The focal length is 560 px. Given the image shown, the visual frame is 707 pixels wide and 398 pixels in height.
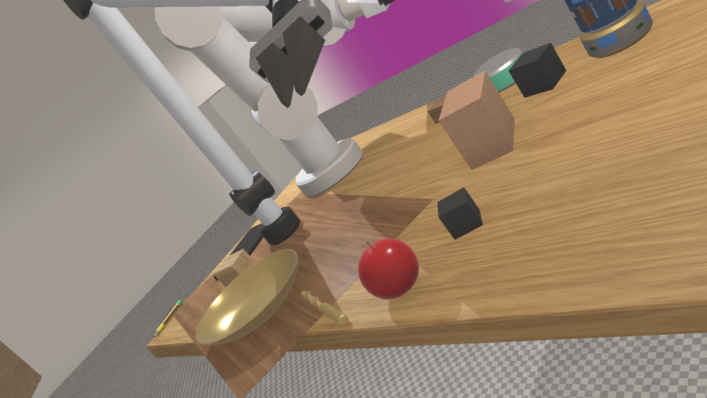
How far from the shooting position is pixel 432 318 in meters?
0.52

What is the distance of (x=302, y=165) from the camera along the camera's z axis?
1057mm

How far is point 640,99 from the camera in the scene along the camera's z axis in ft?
1.98

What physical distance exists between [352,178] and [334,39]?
337mm

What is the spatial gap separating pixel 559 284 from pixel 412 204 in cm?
31.7

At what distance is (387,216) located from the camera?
2.520 feet

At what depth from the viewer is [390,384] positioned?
202.1 centimetres

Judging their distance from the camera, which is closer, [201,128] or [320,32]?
[320,32]

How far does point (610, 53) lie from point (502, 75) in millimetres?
170

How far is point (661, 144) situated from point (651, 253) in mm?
147

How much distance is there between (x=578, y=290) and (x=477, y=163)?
305mm

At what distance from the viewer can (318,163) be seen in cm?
104.0

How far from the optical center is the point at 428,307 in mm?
537

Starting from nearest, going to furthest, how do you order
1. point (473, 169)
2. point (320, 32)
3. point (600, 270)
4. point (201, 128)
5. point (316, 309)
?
point (600, 270) < point (320, 32) < point (316, 309) < point (473, 169) < point (201, 128)

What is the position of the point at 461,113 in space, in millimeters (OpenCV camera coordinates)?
(131, -103, 681)

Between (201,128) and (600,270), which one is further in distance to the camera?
(201,128)

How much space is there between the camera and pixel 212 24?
925mm

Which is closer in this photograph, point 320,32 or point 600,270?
point 600,270

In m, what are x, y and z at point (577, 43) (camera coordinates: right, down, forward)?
(0.336, -0.234, 0.848)

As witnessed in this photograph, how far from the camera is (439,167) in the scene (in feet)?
2.60

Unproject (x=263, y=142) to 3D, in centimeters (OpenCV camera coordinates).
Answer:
(-46.6, -29.4, 293.6)

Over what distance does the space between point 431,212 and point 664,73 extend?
0.30m

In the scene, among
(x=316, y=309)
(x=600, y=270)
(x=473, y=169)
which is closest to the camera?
(x=600, y=270)
